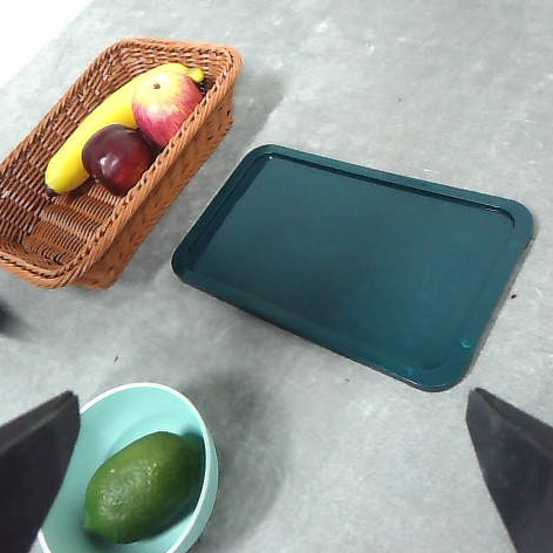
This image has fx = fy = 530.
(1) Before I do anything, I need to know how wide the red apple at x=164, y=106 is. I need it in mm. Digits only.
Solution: 69
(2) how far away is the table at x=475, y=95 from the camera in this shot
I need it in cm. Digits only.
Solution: 47
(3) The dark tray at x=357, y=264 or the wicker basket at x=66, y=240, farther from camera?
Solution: wicker basket
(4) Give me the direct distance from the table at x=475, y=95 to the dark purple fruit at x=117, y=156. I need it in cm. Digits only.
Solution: 33
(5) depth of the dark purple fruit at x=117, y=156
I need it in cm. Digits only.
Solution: 49
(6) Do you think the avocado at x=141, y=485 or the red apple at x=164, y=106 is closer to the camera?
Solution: avocado
